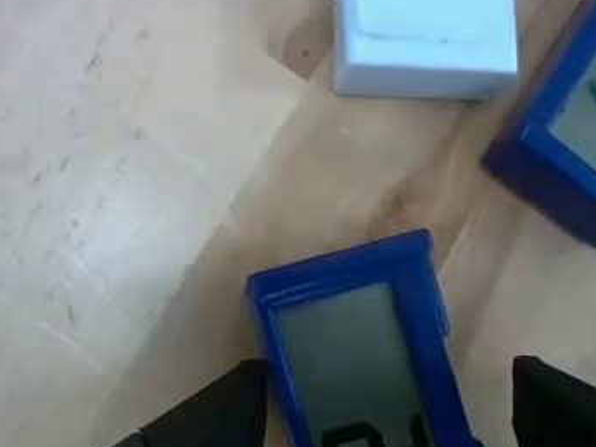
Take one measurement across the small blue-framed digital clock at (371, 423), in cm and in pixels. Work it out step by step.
Physical size ≈ 3.2 cm
Opposite edges: (292, 446), (460, 398)
Size in pixels = √((460 − 292)² + (446 − 398)²) = 175 px
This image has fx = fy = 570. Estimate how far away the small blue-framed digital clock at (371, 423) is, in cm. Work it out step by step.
Distance from the camera = focal length × physical size / size in pixels = 570 × 3.2 / 175 = 10.4 cm
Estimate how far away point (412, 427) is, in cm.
10.5
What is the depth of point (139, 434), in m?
0.07
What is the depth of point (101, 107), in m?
0.11
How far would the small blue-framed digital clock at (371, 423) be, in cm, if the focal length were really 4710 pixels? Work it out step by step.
Distance from the camera = focal length × physical size / size in pixels = 4710 × 3.2 / 175 = 86.1 cm
